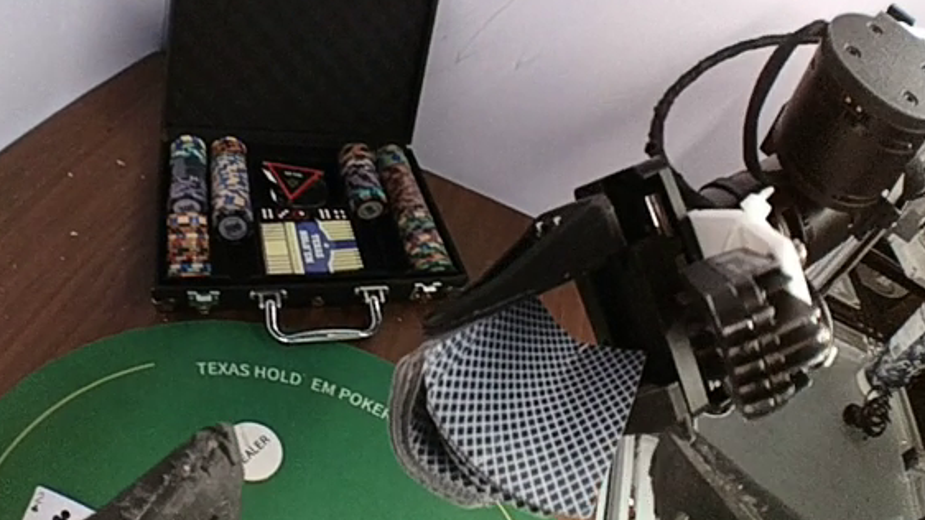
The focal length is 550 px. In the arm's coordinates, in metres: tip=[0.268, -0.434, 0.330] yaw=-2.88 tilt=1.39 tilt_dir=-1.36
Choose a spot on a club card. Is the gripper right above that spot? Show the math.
Club card: pixel (51, 512)
Spot straight below the gripper: below the image
Error right in the image ≈ -0.186 m
Error up in the image ≈ 0.033 m
Image right, in the arm's axes = (cos(yaw), sin(yaw)) = (cos(-2.88), sin(-2.88)) = (-0.966, -0.259)
Image up, in the arm's axes = (-sin(yaw), cos(yaw)) = (0.259, -0.966)
Move = error right · image right + error up · image up = -0.186 · (-0.966, -0.259) + 0.033 · (0.259, -0.966) = (0.188, 0.016) m
New position = tip + move = (0.268, -0.434) + (0.188, 0.016) = (0.456, -0.418) m
Distance to move = √(0.188² + 0.016²) = 0.189 m
Lined up (within 0.02 m)? 0.189 ≥ 0.02, so no
